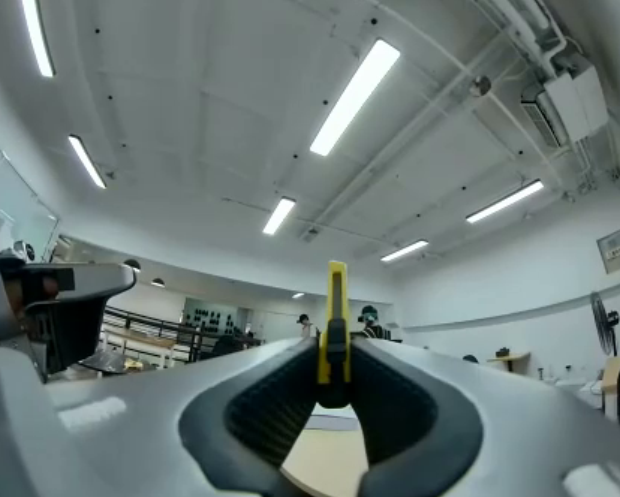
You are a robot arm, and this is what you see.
**Give the depth of point <408, 339> relative to the camera. Round it.**
Close to 5.7m.

**What's the z-distance of point <373, 201> from the camera? Round it.**
Its depth is about 4.0m.

**Roughly how far is point <193, 74> from point <397, 297> in the actual scene? Round it.**
It's about 6.7m.

**Now determine: point <397, 297> or point <193, 74>, which is farther from the camera?**
Point <397, 297> is deeper.

**What's the 3D distance point <409, 247> to point <373, 201>? Round it.**
My estimate is 1.2m.

